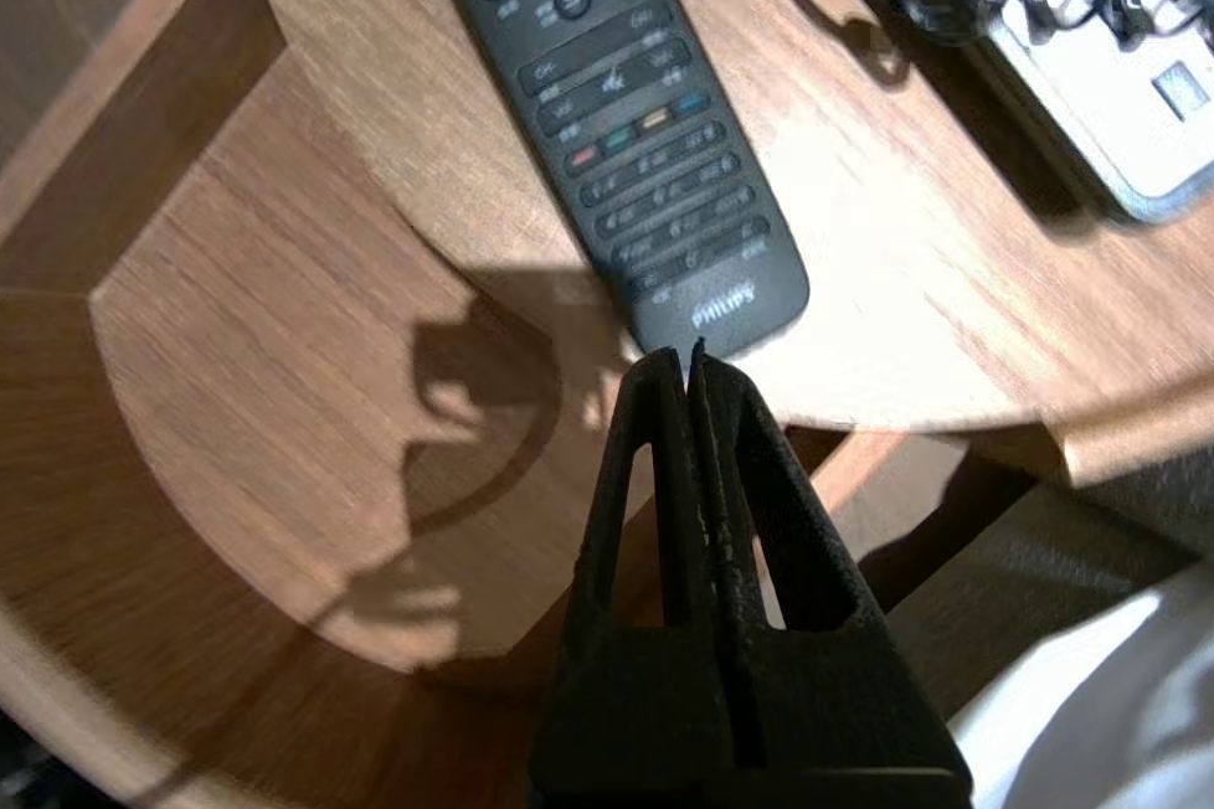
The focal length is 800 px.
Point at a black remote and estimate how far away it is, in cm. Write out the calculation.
Position in the image: (584, 30)
Edges: (544, 171), (718, 83)
Size in pixels = √((718 - 544)² + (171 - 83)²) = 195 px
Real size ≈ 4.9 cm
Depth = focal length · real size / size in pixels = 800 · 4.9 / 195 = 20.1 cm
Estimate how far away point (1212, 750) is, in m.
0.362
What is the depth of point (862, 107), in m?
0.210
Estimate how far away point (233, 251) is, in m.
0.327
